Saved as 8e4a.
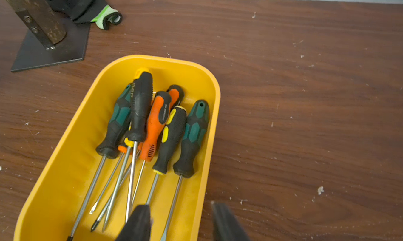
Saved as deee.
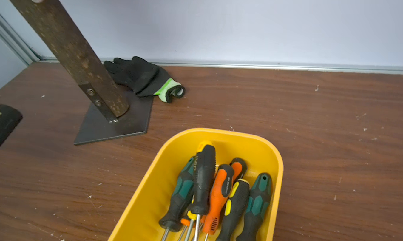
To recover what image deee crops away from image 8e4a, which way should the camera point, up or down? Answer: down
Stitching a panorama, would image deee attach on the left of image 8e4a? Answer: yes
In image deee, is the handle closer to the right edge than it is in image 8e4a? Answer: yes
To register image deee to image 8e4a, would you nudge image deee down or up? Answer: up
